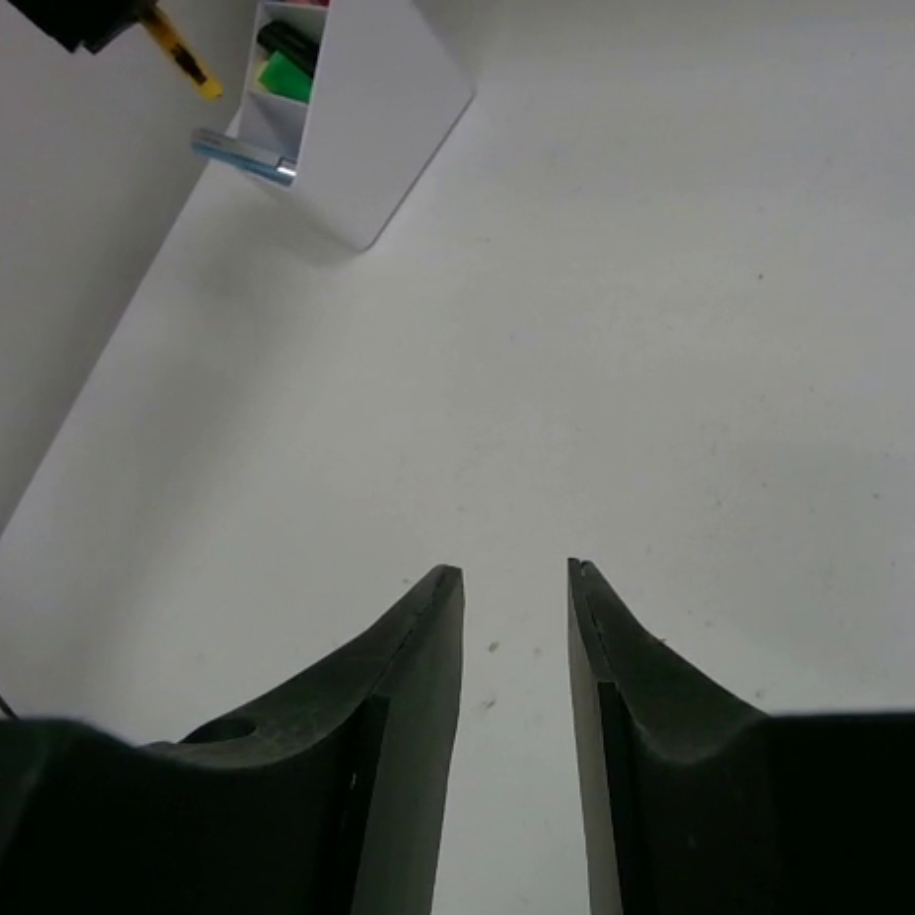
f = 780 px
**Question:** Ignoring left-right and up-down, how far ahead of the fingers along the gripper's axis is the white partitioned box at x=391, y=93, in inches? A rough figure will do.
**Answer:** 17 in

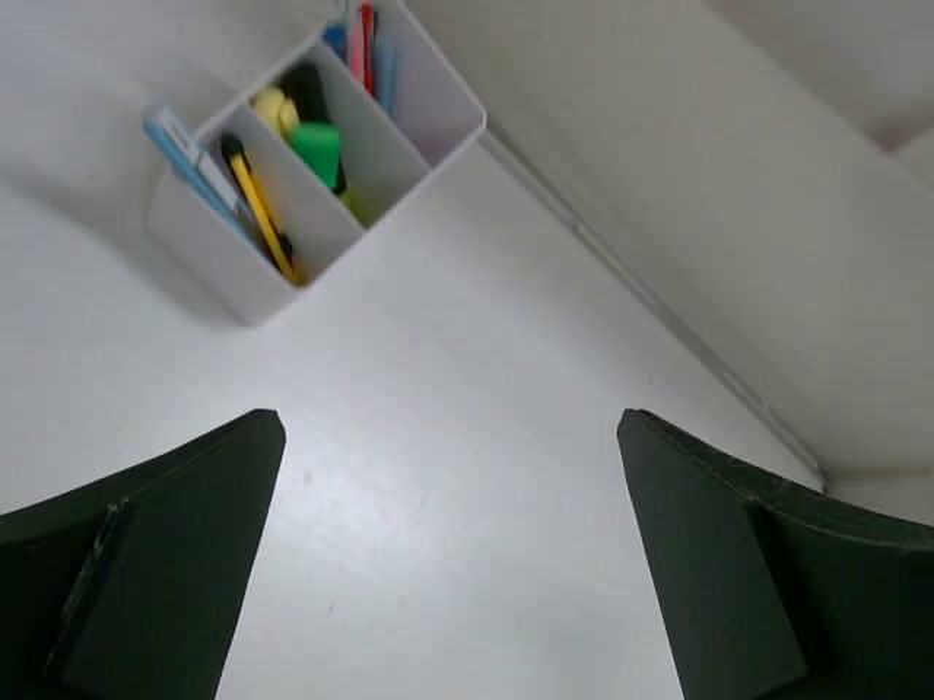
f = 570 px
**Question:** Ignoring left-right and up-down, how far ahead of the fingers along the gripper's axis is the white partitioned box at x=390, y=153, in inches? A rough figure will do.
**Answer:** 9 in

